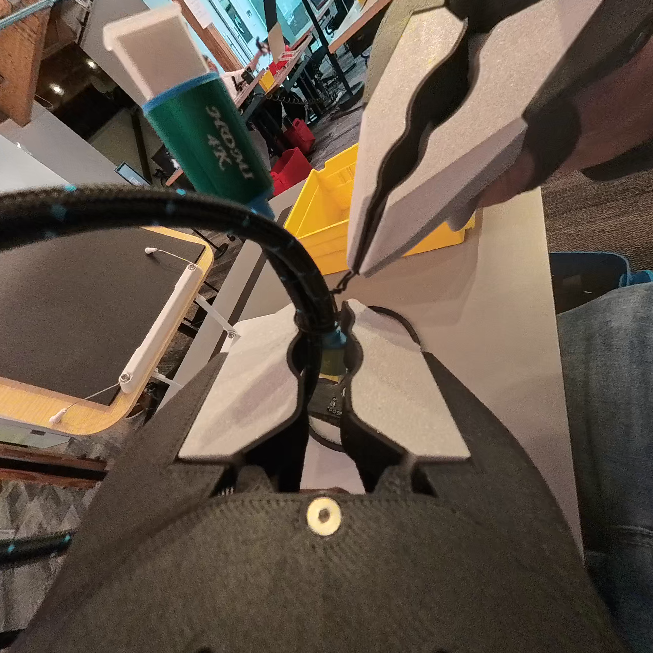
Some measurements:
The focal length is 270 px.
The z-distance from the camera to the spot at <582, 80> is 7.7 cm.
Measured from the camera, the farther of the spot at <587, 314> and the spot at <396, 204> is the spot at <587, 314>.
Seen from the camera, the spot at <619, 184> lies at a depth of 97.6 cm.
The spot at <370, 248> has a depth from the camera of 9.8 cm.
